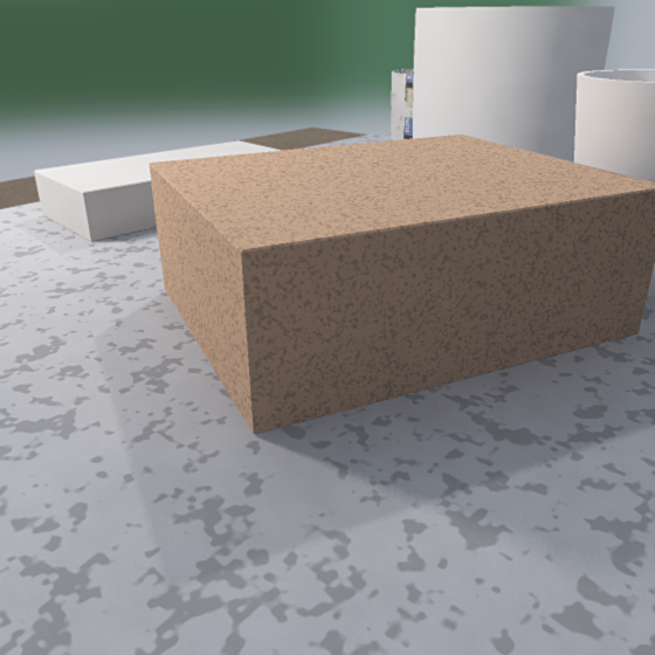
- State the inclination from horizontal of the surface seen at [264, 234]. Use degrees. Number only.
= 0
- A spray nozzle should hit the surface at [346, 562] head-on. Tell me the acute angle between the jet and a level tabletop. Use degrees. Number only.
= 90
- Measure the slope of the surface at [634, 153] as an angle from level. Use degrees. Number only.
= 84
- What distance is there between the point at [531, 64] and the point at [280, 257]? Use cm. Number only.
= 39
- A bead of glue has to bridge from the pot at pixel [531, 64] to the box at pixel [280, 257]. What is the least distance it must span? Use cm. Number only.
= 14
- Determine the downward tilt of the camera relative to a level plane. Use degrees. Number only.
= 26
